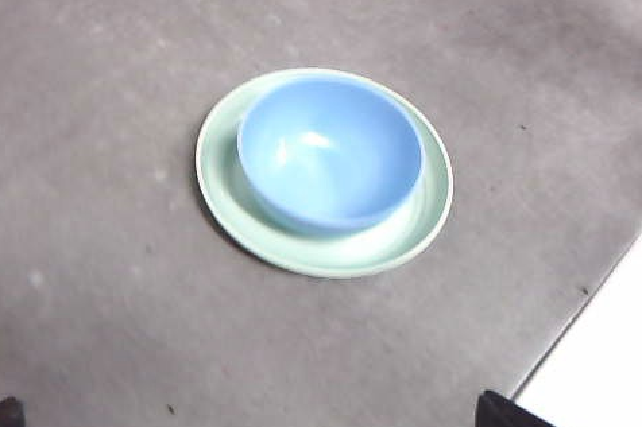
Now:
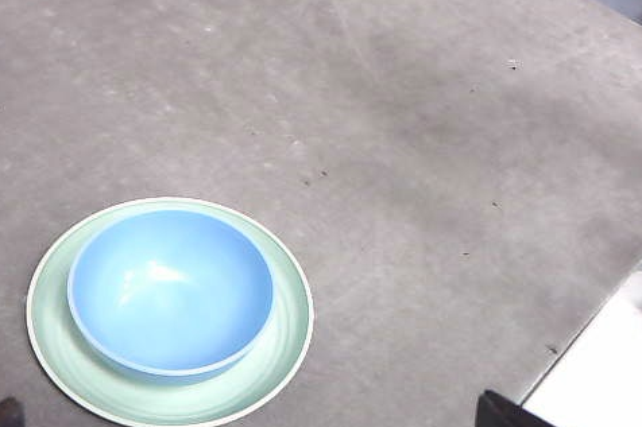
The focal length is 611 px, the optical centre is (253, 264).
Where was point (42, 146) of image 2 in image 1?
[31, 101]
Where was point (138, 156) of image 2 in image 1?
[134, 105]
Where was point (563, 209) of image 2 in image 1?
[597, 126]
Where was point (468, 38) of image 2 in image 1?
out of view
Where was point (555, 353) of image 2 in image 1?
[585, 294]
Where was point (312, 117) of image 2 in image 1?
[320, 39]
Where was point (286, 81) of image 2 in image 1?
out of view
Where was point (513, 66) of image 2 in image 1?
out of view
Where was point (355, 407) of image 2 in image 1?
[378, 370]
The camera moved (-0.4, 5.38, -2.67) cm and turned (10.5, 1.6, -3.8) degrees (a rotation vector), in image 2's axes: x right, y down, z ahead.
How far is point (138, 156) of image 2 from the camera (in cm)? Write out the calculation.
In image 1: (134, 105)
Lens distortion: small
With the camera's turn undone = (134, 105) rotated by (-10.5, -1.6, 3.8) degrees = (127, 212)
Parallax in y = 212 - 156 = 56 px
Pixels from centre = 212 - 264 = -52 px
Depth = (focal length × move down - pixels from centre × move ahead) / parallax = (611 × 5.38 - (-52) × (-2.67)) / 56 = (3287.18 - 138.84) / 56 = 3148.34 / 56 = 56.2 cm
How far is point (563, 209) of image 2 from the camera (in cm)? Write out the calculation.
In image 1: (597, 126)
Lens distortion: small
With the camera's turn undone = (597, 126) rotated by (-10.5, -1.6, 3.8) degrees = (573, 263)
Parallax in y = 263 - 209 = 54 px
Pixels from centre = 263 - 264 = -1 px
Depth = (focal length × move down - pixels from centre × move ahead) / parallax = (611 × 5.38 - (-1) × (-2.67)) / 54 = (3287.18 - 2.67) / 54 = 3284.51 / 54 = 60.8 cm
